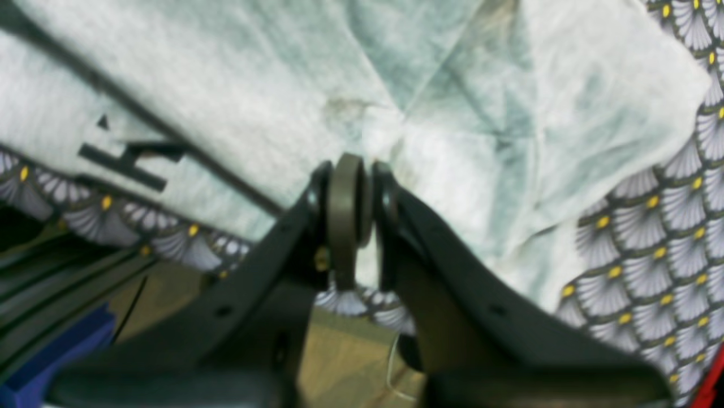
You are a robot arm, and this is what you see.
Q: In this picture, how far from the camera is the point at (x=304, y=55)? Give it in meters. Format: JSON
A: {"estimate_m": 0.130}
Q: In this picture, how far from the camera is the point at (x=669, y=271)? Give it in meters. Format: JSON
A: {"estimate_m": 0.165}
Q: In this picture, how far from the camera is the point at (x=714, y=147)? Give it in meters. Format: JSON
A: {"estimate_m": 0.151}
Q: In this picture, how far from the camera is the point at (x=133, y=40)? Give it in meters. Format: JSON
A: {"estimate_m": 0.124}
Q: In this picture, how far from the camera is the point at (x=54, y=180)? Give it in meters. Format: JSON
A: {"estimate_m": 0.132}
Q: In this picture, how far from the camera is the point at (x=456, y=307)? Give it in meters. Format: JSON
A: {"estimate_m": 0.061}
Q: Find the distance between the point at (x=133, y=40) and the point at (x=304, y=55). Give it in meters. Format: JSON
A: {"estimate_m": 0.069}
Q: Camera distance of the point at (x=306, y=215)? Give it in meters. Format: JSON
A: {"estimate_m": 0.089}
